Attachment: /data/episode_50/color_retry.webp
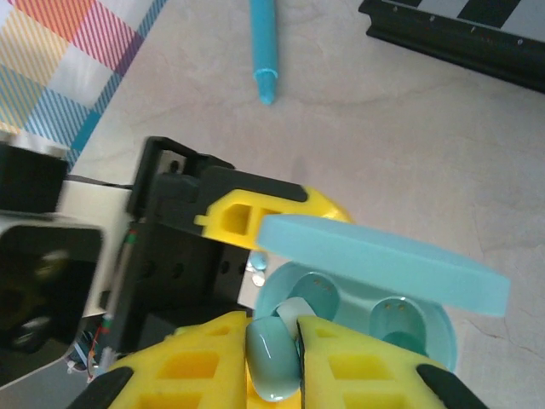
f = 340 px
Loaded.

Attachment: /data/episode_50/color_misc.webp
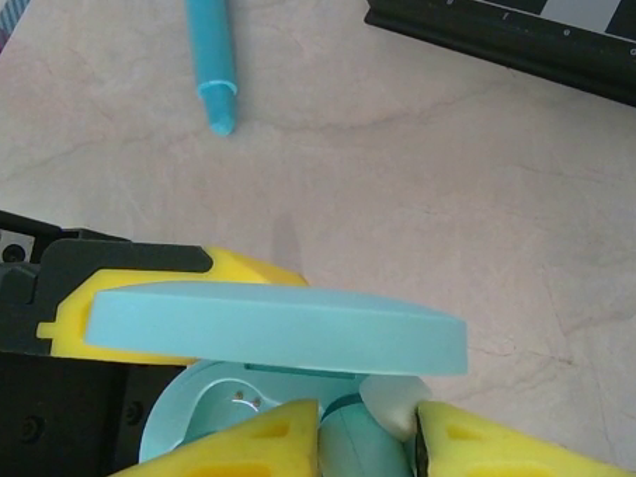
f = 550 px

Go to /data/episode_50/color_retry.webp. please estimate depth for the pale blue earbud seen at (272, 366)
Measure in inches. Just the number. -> 2.9
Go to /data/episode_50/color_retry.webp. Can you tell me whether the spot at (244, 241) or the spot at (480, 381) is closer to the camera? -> spot at (244, 241)
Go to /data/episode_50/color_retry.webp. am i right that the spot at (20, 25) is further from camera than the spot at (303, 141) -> yes
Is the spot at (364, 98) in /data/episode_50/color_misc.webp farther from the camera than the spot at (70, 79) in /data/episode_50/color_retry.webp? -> no
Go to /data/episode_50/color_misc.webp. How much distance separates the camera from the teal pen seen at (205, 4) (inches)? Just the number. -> 17.9
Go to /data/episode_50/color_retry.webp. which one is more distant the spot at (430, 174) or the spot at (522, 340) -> spot at (430, 174)
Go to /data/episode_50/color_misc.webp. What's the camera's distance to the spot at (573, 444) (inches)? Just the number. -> 11.8
